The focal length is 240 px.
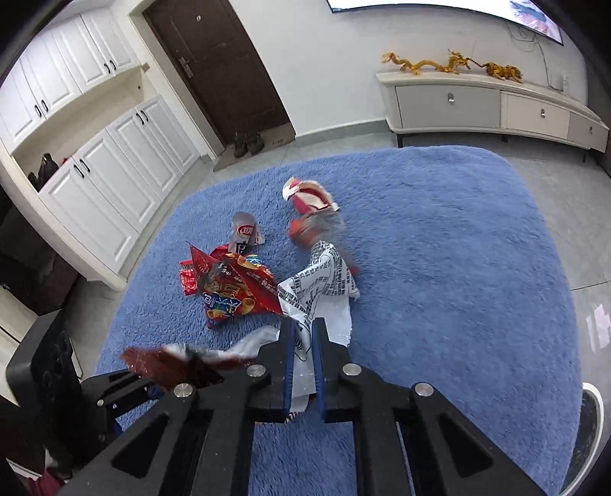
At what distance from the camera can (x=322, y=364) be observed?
0.293 feet

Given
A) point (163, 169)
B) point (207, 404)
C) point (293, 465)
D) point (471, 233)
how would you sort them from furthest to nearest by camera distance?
point (163, 169), point (471, 233), point (293, 465), point (207, 404)

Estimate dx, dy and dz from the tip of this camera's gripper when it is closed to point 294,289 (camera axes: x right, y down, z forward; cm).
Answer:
(-0.5, -2.2, 1.6)

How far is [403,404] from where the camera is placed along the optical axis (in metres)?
0.065

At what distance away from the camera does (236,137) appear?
1.691 metres

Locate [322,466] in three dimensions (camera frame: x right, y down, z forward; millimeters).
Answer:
(14, 132, 112)

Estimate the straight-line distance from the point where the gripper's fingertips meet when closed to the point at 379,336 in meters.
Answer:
0.060

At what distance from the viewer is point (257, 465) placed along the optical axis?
0.404 ft

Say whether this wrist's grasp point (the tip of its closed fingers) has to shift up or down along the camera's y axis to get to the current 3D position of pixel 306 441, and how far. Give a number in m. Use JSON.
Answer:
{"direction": "down", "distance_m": 0.083}

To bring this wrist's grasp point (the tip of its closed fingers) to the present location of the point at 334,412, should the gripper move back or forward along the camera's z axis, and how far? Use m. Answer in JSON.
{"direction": "back", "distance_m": 0.062}

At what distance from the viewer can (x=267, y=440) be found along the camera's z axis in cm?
13.4

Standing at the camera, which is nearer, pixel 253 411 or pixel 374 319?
pixel 253 411

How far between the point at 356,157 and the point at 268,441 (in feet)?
1.069

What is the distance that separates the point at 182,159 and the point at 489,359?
230.9 centimetres

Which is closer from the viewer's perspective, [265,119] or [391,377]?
[391,377]

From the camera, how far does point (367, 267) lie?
0.190 m

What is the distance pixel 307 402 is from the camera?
0.138 meters

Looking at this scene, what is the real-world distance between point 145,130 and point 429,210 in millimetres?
2086

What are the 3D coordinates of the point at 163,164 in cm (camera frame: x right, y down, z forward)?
(-115.8, -85.1, 158.6)

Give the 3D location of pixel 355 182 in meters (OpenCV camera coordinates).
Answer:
(0.062, -0.098, 0.258)

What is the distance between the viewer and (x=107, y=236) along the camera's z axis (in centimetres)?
115.3

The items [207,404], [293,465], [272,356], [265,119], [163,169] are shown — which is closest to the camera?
[207,404]

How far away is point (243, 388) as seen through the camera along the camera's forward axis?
7.1 centimetres

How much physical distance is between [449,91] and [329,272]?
116.1 cm

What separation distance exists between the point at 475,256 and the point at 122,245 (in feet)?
5.827

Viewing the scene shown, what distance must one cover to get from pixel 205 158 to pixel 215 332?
7.549ft

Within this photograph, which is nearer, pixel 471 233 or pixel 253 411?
pixel 253 411
